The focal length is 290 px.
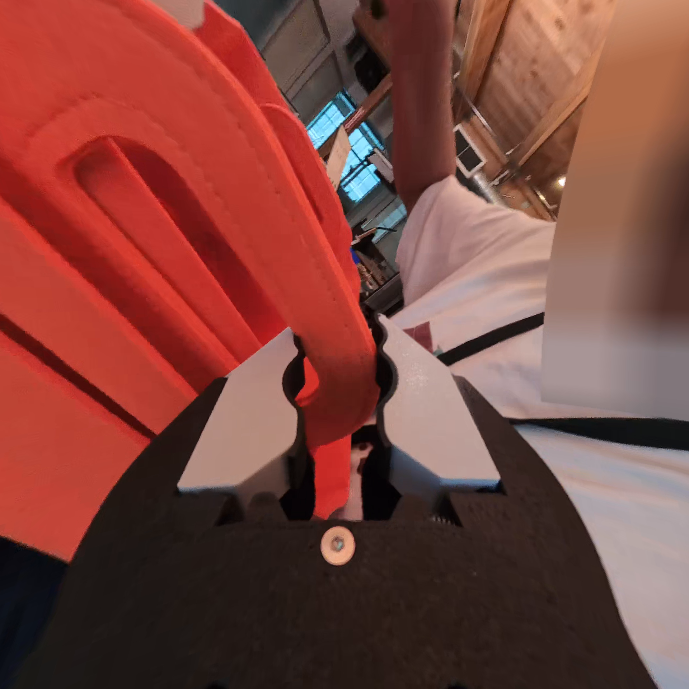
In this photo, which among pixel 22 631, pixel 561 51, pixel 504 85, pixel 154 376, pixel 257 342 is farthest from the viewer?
pixel 504 85

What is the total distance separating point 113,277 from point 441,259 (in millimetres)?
391

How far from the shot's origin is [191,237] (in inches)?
9.64

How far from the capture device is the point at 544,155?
4.00 meters

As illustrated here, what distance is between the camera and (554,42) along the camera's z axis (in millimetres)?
2848

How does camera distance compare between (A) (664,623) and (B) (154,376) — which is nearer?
(B) (154,376)

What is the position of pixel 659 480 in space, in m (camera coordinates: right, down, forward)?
(0.192, 0.083, 0.176)

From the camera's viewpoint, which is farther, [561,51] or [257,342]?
[561,51]

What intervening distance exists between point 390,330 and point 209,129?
8.5 cm

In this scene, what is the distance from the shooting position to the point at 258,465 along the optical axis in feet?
0.22

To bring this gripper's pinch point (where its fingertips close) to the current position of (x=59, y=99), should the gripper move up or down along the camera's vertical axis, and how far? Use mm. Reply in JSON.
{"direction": "up", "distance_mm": 43}

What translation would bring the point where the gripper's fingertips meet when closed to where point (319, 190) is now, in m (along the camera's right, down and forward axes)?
(-0.027, -0.149, 0.155)

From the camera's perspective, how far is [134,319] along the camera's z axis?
102 mm

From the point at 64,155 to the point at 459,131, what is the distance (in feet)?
18.12

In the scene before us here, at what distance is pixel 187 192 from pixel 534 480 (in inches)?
10.78

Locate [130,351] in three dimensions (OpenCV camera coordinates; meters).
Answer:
(-0.072, 0.002, 0.098)

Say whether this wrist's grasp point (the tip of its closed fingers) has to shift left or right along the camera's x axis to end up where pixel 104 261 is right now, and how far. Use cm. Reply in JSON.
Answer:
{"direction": "left", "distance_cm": 7.7}

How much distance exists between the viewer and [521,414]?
0.743ft

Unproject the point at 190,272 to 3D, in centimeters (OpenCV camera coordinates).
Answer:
(-6.1, -2.9, 11.5)

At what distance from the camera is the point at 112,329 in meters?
0.09

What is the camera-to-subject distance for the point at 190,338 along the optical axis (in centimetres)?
11.1

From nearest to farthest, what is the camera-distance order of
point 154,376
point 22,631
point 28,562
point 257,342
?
point 154,376 < point 257,342 < point 22,631 < point 28,562

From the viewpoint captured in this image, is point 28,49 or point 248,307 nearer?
point 28,49

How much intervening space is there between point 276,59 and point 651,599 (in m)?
6.81

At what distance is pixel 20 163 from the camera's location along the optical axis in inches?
3.00

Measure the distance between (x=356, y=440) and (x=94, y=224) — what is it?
24.8 cm

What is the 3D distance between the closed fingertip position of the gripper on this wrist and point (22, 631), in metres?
0.36
